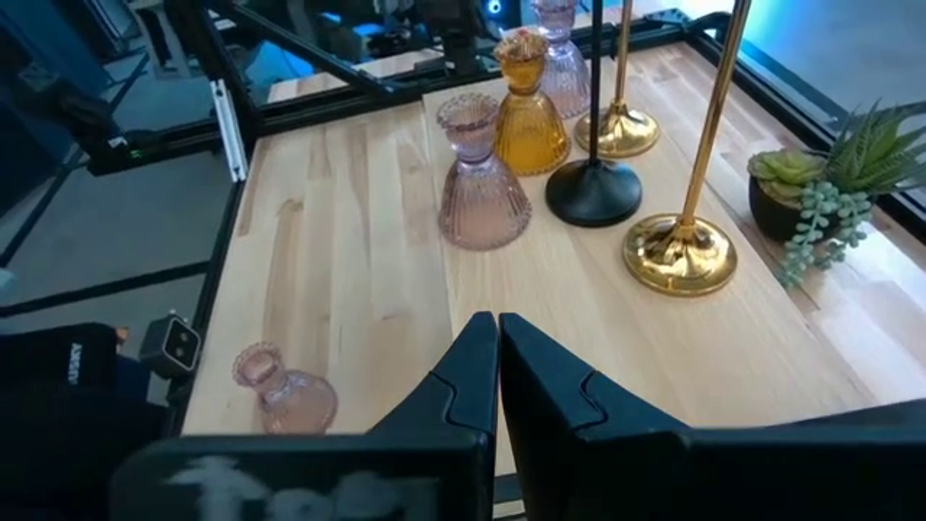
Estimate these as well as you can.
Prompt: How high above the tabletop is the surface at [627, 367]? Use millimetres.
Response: 146

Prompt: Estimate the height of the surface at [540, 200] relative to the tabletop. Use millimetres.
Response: 145

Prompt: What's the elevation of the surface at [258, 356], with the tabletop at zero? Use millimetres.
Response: 89

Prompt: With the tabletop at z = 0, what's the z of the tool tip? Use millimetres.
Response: 292

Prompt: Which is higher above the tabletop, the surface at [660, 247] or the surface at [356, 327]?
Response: surface at [660, 247]

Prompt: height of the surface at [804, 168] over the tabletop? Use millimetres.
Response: 78

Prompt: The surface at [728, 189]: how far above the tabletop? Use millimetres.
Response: 0

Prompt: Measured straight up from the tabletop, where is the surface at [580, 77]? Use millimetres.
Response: 169

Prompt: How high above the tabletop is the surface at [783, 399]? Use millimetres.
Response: 147

